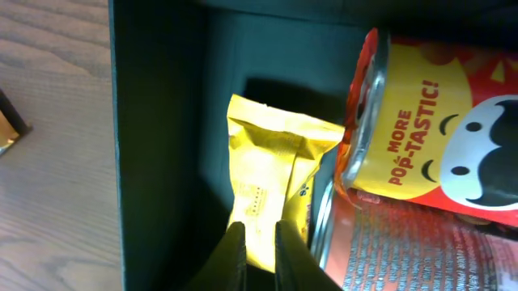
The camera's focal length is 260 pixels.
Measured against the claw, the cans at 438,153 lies right.
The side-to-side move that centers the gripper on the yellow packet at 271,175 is 0.8 cm right.
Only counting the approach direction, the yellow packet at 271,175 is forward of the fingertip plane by 4.9 cm.
